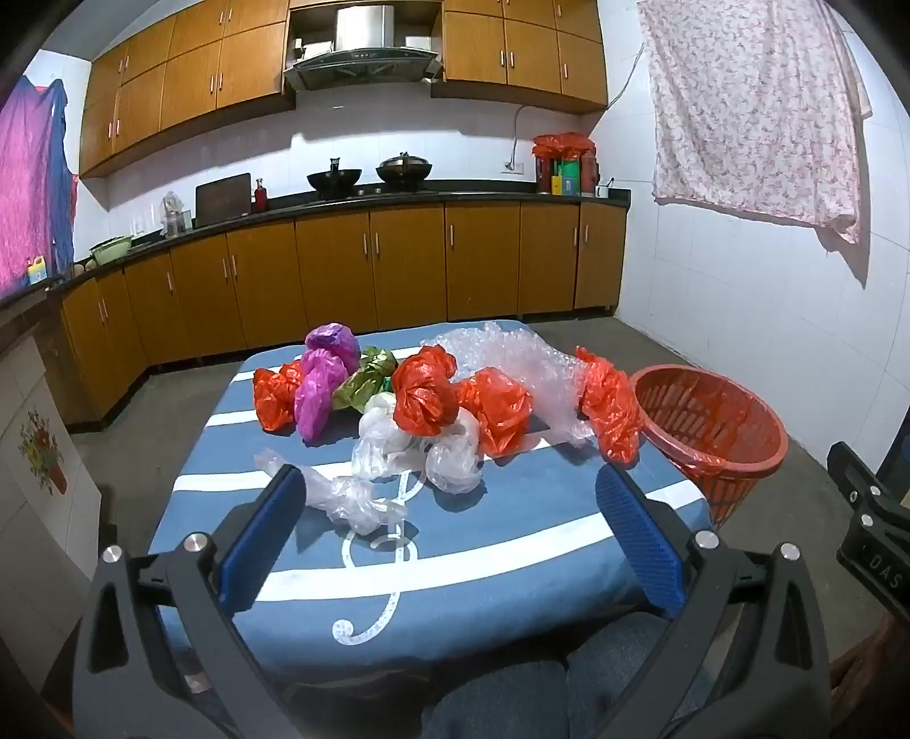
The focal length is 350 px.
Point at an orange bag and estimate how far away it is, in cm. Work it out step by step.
Position in the image: (425, 393)
Endpoints: (394, 392), (455, 390)
Span in pixels = √((455 - 394)² + (392 - 390)²) = 61 px
True span ≈ 5.6 cm
Depth = focal length × true span / span in pixels = 350 × 5.6 / 61 = 32.1 cm
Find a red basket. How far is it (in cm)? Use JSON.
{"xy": [718, 432], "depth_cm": 48.6}
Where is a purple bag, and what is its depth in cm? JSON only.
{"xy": [333, 337], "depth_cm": 38.7}
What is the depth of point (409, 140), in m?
1.877
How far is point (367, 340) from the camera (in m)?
0.634
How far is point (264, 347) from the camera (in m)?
1.745
